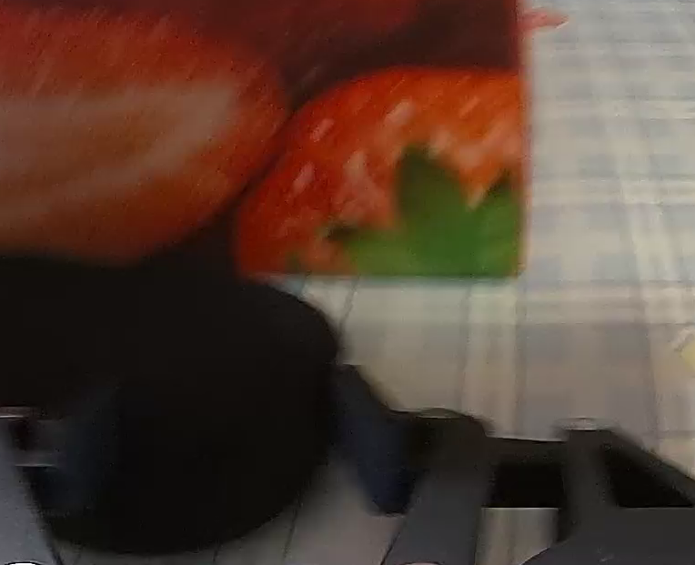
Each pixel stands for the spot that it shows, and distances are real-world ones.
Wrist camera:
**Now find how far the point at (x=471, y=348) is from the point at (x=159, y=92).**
About 106 mm, straight-line.

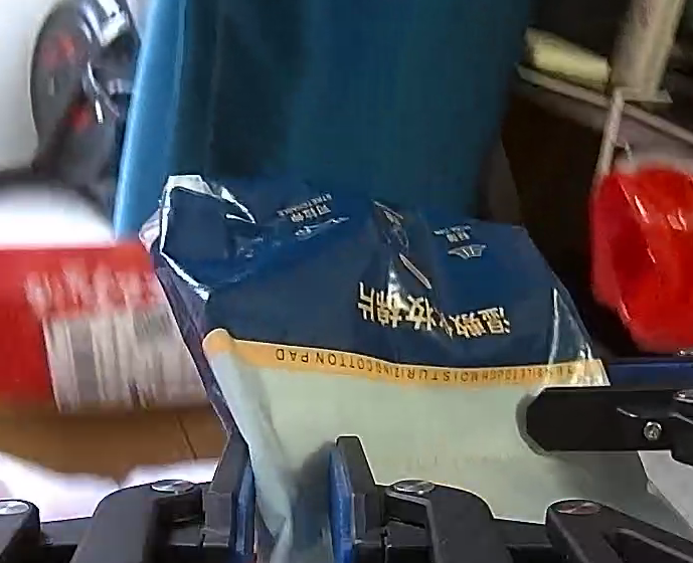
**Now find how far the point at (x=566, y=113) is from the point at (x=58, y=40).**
About 1457 mm, straight-line.

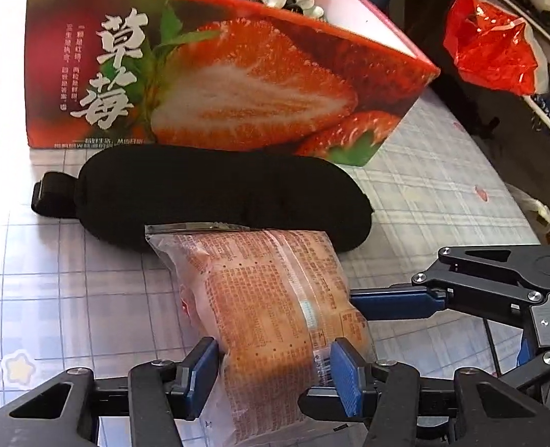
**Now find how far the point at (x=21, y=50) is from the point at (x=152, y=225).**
About 261 mm, straight-line.

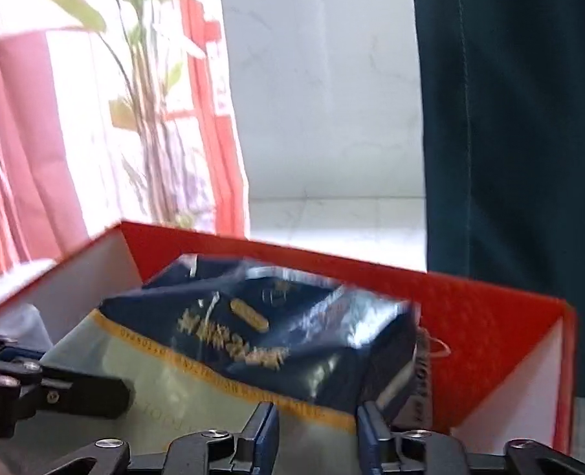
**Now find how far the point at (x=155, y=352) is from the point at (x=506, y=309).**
About 167 mm, straight-line.

